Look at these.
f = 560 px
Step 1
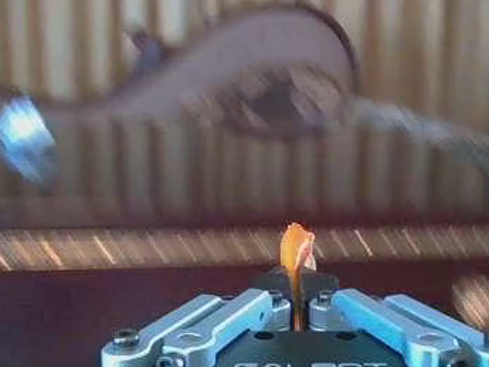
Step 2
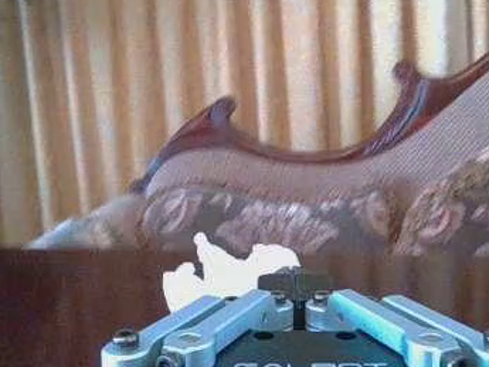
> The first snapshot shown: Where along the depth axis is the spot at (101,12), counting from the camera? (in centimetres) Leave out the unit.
242
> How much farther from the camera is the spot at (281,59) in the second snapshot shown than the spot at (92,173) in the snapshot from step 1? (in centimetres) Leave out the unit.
162
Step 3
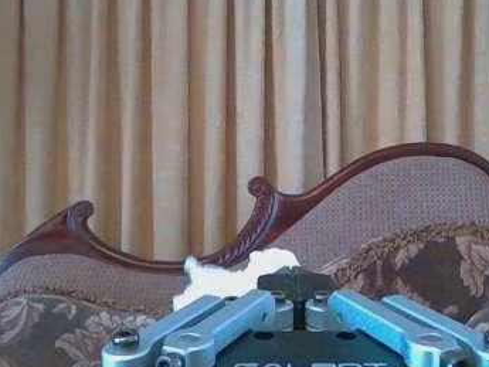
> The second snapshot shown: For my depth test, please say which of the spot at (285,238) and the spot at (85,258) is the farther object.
spot at (285,238)
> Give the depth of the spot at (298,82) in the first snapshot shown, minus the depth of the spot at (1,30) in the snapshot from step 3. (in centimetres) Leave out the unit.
-52
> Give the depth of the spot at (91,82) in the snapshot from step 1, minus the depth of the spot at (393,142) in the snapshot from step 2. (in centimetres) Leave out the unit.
88
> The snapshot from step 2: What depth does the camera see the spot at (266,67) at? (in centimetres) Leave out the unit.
221
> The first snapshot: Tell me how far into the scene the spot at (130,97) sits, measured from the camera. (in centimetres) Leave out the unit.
199
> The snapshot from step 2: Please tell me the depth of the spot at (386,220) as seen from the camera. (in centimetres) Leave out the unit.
147
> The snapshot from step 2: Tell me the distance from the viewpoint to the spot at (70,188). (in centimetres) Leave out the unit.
255
